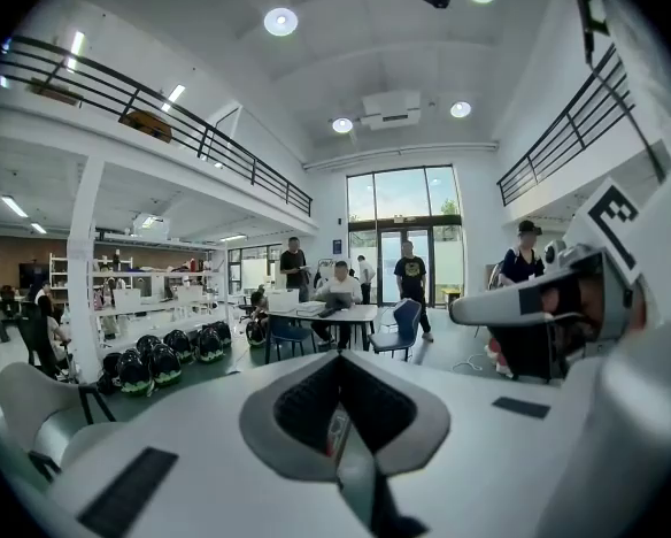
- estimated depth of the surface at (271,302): 70.6 in
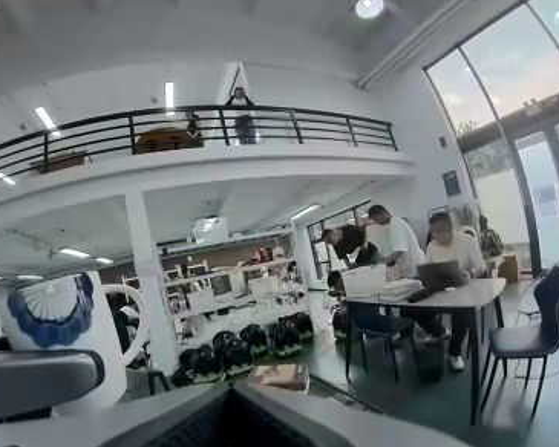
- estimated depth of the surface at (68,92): 152.7 in
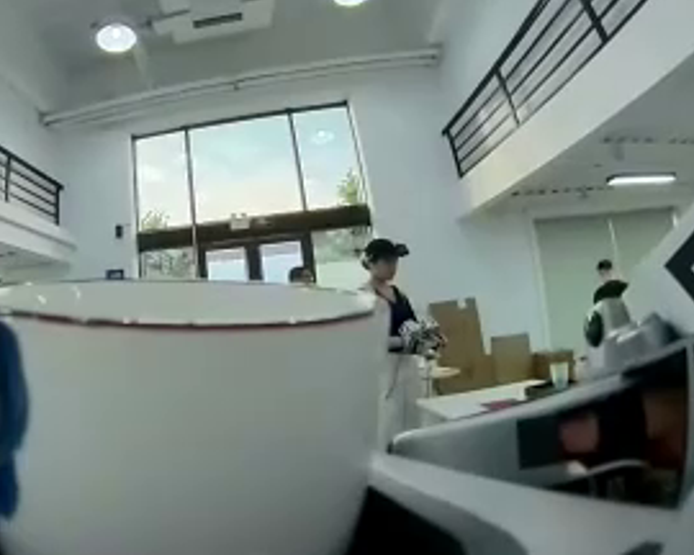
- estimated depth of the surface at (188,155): 220.4 in
